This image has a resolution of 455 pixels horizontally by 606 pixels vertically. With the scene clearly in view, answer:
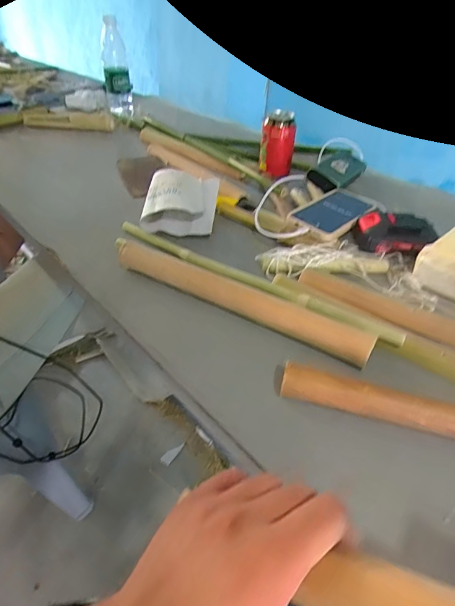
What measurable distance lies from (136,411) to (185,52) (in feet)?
4.252

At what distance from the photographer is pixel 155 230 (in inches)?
23.15

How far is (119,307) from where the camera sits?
18.25 inches

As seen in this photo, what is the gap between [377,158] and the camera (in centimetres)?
128.6

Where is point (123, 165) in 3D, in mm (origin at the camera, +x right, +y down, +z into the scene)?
(-208, -274, 776)

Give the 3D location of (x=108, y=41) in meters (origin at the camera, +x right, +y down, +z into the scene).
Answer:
(-0.275, -0.607, 0.904)

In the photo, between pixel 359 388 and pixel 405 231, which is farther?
pixel 405 231

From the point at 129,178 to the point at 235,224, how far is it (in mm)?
267

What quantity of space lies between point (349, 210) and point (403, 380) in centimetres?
31.6

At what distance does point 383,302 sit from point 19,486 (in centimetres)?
107.3

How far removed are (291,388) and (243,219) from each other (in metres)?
0.345

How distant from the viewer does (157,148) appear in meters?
0.832

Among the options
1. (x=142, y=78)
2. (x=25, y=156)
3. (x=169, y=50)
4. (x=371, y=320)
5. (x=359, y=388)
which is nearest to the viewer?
(x=359, y=388)

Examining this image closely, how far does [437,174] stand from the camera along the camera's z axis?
3.884 ft

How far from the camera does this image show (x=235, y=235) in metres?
0.611

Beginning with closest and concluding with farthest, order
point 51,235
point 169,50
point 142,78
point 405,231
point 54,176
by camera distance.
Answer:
point 405,231 → point 51,235 → point 54,176 → point 169,50 → point 142,78

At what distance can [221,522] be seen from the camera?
0.196 m

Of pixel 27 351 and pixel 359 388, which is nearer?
pixel 359 388

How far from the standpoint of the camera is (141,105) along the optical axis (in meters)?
1.035

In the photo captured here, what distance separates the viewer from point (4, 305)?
71.4cm

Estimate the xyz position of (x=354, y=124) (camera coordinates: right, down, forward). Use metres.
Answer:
(0.468, -0.660, 1.439)

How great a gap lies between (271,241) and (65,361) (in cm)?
105.5

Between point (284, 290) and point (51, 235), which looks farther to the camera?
point (51, 235)
